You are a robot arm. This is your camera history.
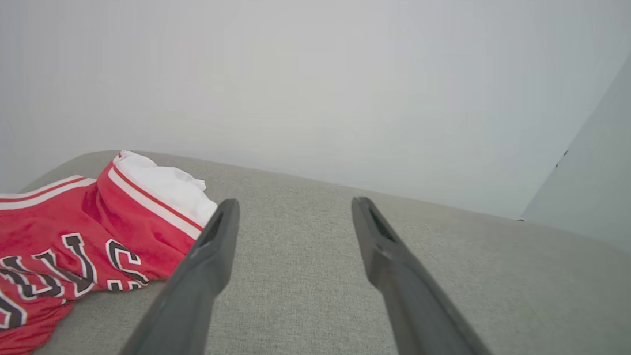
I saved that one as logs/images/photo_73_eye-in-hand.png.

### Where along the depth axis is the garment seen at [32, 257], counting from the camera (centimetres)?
19.1 cm

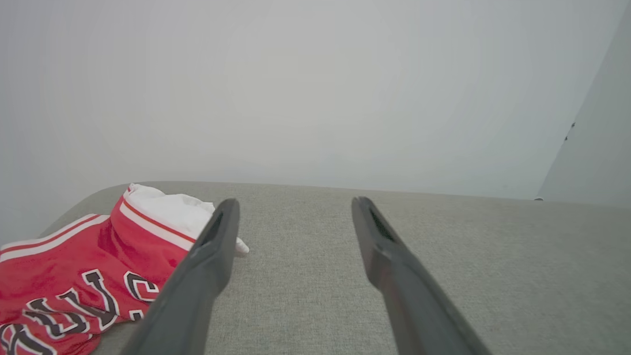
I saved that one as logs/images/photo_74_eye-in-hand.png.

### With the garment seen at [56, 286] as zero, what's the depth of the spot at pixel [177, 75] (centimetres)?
31.9 cm

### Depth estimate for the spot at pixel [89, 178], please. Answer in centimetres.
61.5 cm

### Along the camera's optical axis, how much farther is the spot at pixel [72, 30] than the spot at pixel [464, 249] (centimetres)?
10.3 cm

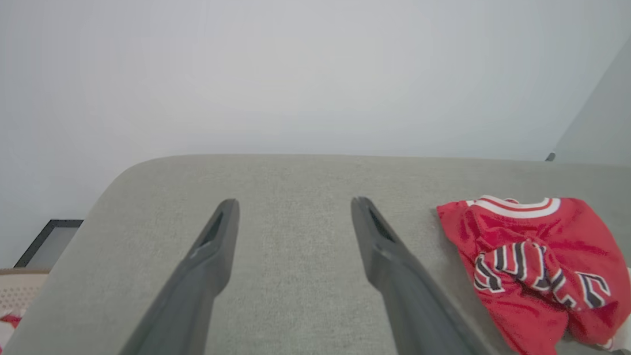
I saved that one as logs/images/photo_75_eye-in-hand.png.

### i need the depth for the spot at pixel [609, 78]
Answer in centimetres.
65.4 cm

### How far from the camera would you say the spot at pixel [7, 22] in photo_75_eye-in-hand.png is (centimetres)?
43.0 cm

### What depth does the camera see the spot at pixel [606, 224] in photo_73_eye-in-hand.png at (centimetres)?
84.0 cm

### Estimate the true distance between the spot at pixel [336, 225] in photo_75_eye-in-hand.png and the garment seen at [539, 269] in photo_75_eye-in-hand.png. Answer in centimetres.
20.7 cm

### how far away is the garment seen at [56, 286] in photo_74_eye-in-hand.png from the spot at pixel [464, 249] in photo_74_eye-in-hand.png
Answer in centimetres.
41.8 cm

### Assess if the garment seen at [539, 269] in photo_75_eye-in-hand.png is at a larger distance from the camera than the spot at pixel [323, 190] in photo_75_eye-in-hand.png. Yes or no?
No

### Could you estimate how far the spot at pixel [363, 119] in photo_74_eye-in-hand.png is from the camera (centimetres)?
61.4 cm

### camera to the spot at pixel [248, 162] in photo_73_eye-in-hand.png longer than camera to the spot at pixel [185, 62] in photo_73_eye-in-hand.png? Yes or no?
Yes

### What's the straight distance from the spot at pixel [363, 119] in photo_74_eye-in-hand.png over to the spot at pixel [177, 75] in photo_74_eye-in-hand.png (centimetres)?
39.1 cm

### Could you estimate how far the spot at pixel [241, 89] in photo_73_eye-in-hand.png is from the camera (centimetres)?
55.7 cm

